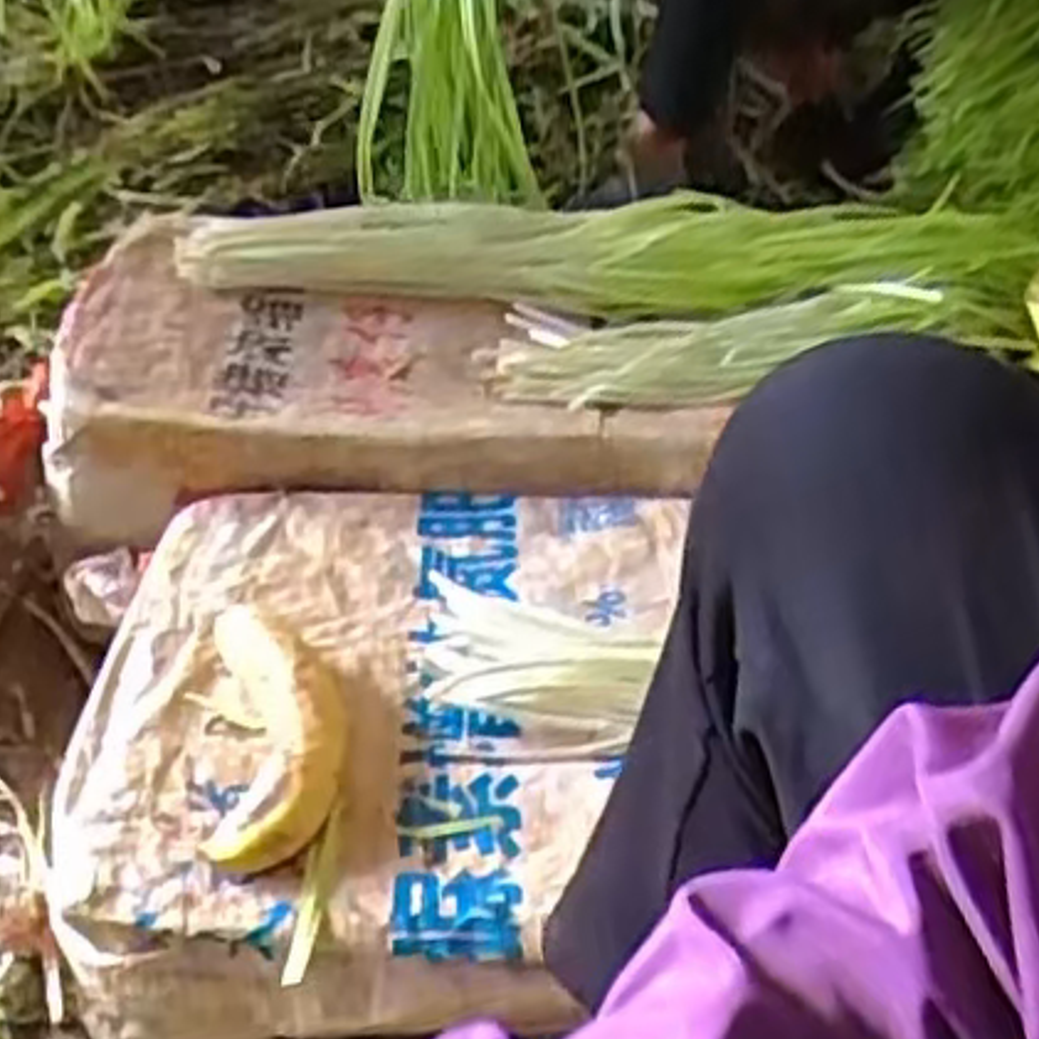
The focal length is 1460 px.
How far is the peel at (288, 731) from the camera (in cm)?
76.6
